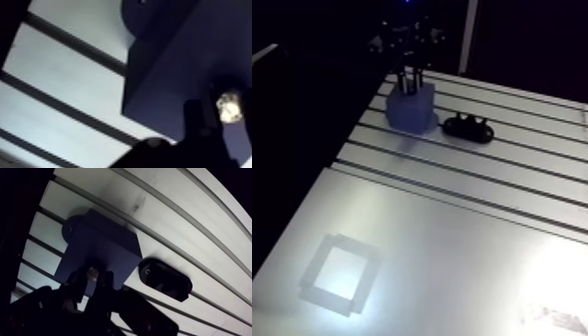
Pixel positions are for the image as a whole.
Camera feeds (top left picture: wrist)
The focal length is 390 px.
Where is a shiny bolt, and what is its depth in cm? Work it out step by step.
Pixel: (230, 104)
Endpoints: (225, 92), (232, 123)
Apparent size = sqrt((232 - 225)**2 + (123 - 92)**2) = 32 px
Actual size ~ 1.4 cm
Distance = focal length * actual size / apparent size = 390 * 1.4 / 32 = 17.1 cm
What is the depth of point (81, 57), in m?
0.252
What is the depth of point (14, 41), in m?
0.244
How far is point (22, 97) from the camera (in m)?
0.266
